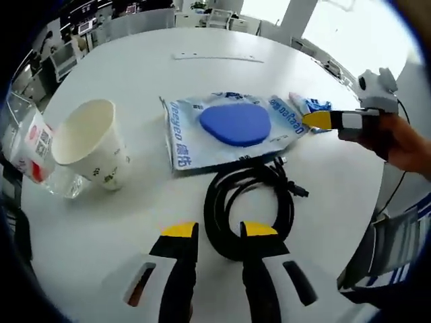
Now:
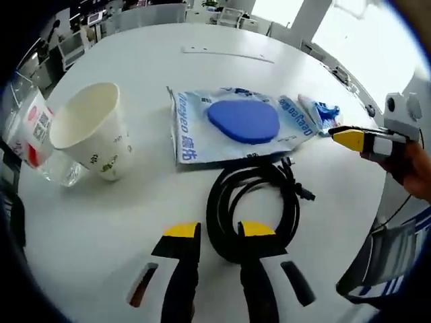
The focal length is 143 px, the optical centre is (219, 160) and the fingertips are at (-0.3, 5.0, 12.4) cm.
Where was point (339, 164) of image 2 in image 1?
[332, 159]
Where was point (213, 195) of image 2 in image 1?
[209, 198]
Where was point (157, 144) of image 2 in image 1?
[154, 152]
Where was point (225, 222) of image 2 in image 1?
[221, 222]
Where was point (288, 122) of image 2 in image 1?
[279, 121]
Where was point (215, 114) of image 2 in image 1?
[207, 120]
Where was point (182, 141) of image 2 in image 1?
[176, 149]
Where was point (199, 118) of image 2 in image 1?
[192, 125]
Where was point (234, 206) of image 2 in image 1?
[229, 208]
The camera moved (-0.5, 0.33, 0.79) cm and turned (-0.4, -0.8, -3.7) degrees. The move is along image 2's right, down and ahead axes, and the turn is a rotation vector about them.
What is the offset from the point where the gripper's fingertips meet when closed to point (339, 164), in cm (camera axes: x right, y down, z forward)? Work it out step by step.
In image 1: (332, 159)
Lens distortion: too large to triangulate
Depth ≈ 20.8 cm
Right of the camera ≈ 23.7 cm
Down from the camera ≈ 0.9 cm
From the fingertips = (right, down, depth) − fingertips = (23.7, 0.9, 20.8) − (-0.3, 5.0, 12.4) = (24.0, -4.1, 8.4) cm
Between the fingers? no
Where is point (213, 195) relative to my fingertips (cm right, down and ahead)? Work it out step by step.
In image 1: (209, 198)
Lens distortion: small
Corrected for the turn = (209, 198) rotated by (0.4, 0.8, 3.7) degrees = (209, 196)
Shift in x = 209 − 213 = -4 px, too small to triangulate
Depth ≈ 13.0 cm
Right of the camera = (x − centre x) × depth / focal length = (213 − 219) × 13.0 / 143 = -0.5 cm
Down from the camera = (y − centre y) × depth / focal length = (195 − 160) × 13.0 / 143 = 3.2 cm
From the fingertips = (right, down, depth) − fingertips = (-0.5, 3.2, 13.0) − (-0.3, 5.0, 12.4) = (-0.2, -1.8, 0.6) cm
Between the fingers? maybe
